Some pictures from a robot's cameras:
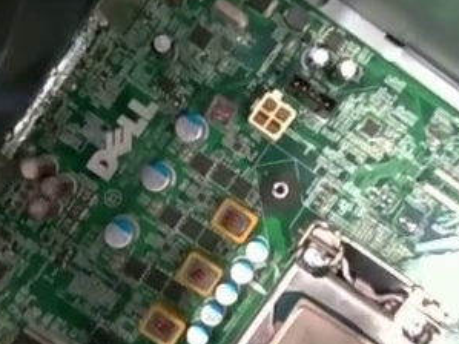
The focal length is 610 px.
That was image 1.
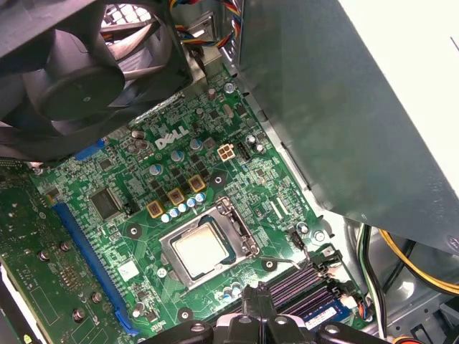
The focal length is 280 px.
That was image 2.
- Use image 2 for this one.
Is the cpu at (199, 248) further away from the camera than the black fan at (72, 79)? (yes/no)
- Yes.
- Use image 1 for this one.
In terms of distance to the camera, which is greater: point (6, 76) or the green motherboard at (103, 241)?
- The green motherboard at (103, 241).
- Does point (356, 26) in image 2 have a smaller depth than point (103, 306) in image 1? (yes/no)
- Yes.
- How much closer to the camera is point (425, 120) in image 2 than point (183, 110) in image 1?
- 10.5 cm.
